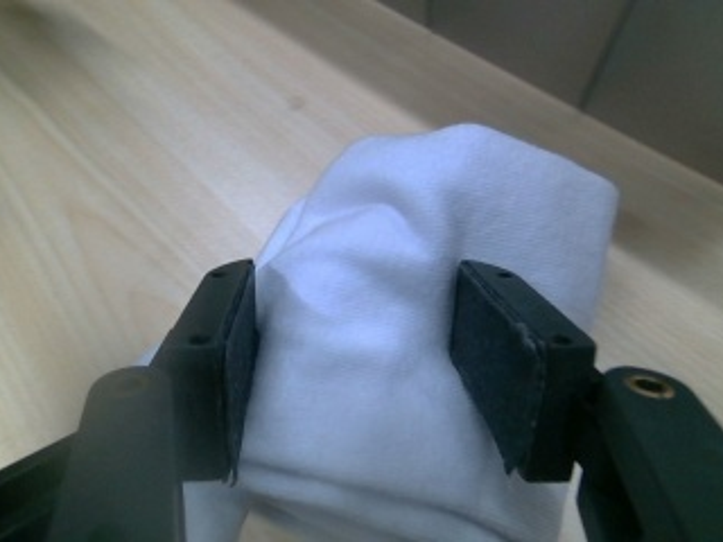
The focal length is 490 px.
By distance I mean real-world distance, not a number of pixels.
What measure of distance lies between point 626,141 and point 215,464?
143 millimetres

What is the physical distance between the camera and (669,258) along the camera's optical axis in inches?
5.31

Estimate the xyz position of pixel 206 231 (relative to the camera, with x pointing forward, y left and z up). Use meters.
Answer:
(0.147, 0.048, 0.012)

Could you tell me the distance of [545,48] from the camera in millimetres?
145

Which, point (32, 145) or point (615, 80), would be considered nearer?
point (615, 80)

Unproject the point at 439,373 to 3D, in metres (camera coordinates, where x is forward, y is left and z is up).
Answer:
(0.092, -0.014, -0.019)

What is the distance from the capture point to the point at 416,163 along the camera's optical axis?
100mm

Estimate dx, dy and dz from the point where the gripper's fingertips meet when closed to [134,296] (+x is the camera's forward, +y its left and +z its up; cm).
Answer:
(2.6, 6.5, -0.1)

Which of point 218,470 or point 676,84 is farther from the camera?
point 676,84

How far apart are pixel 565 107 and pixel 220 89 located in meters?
0.11

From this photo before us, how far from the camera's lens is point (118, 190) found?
15.5 centimetres

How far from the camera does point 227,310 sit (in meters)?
0.08

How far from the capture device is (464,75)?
0.539 ft

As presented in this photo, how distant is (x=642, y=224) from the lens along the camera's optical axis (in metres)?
0.14

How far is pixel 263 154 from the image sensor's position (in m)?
0.16

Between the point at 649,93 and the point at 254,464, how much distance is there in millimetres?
132

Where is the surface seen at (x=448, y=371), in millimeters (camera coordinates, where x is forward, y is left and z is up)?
(93, -16, -19)

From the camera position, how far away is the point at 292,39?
6.98 inches

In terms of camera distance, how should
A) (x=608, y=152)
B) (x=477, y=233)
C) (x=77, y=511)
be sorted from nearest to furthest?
(x=77, y=511), (x=477, y=233), (x=608, y=152)

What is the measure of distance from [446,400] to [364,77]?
0.391ft

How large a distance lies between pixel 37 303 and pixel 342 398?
0.360 ft

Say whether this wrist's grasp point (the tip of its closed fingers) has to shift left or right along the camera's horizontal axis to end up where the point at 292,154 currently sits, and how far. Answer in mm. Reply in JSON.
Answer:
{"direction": "left", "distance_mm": 20}

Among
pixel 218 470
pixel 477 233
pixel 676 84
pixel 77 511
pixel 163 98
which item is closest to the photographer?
pixel 77 511

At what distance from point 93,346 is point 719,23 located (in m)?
0.17

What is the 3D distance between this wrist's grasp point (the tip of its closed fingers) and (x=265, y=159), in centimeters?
6.7

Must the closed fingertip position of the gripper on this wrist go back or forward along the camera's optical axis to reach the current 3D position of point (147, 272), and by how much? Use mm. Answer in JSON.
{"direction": "forward", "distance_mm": 29}

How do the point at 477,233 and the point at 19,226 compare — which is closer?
the point at 477,233
